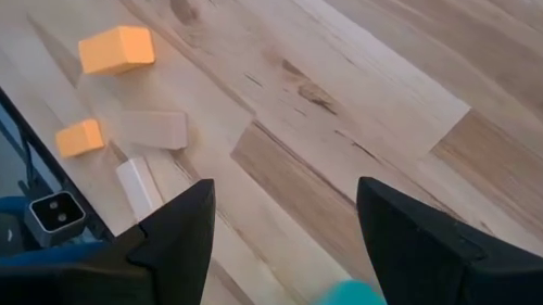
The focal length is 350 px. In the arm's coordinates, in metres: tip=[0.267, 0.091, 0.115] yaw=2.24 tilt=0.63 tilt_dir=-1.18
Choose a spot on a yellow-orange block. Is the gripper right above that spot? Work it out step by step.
Yellow-orange block: pixel (115, 51)
Where the gripper would land: (394, 131)
Offset right in the image ~ -0.212 m
Offset up in the image ~ 0.048 m
Image right, in the arm's axes = (cos(yaw), sin(yaw)) = (cos(2.24), sin(2.24)) = (-0.620, 0.784)
Image up, in the arm's axes = (-sin(yaw), cos(yaw)) = (-0.784, -0.620)
Move = offset right * image right + offset up * image up = -0.212 * (-0.620, 0.784) + 0.048 * (-0.784, -0.620) = (0.094, -0.196) m
New position = tip + move = (0.267, 0.091) + (0.094, -0.196) = (0.361, -0.105) m
Length of the move = sqrt(0.094**2 + (-0.196)**2) = 0.217 m
Lined up (within 0.02 m)? 0.217 >= 0.02, so no
